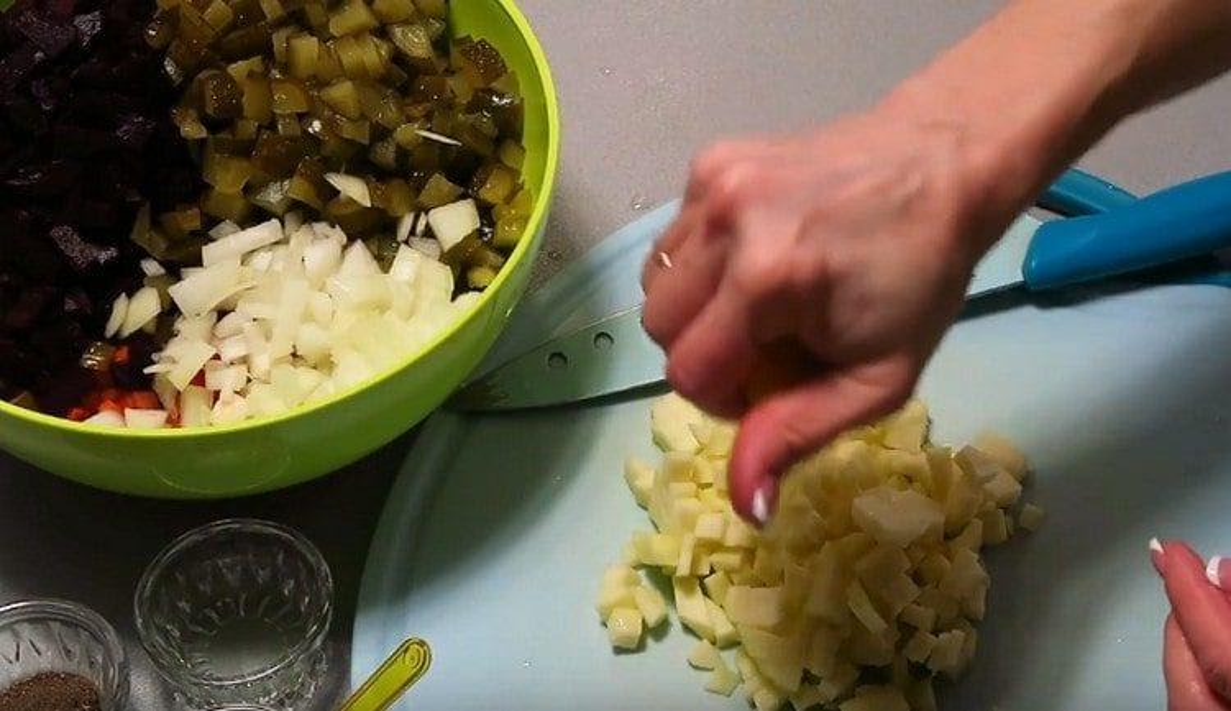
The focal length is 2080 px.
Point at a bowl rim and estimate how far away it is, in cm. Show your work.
Location: (204, 537)
Edge pixels: (133, 623), (332, 575)
Apparent span = √((332 − 133)² + (623 − 575)²) = 205 px
Real span ≈ 6.2 cm
Depth = focal length × real span ÷ apparent span = 2080 × 6.2 ÷ 205 = 62.9 cm
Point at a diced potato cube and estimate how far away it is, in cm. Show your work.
Location: (896, 516)
Edge pixels: (851, 509), (944, 521)
Apparent span = √((944 − 851)² + (521 − 509)²) = 94 px
Real span ≈ 2.8 cm
Depth = focal length × real span ÷ apparent span = 2080 × 2.8 ÷ 94 = 62.0 cm
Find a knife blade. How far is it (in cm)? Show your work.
Location: (640, 358)
Edge pixels: (448, 403), (1025, 250)
Apparent span = √((1025 − 448)² + (403 − 250)²) = 597 px
Real span ≈ 19.1 cm
Depth = focal length × real span ÷ apparent span = 2080 × 19.1 ÷ 597 = 66.5 cm
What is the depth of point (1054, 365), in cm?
68.0
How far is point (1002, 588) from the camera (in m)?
0.642
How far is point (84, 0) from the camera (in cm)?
63.7
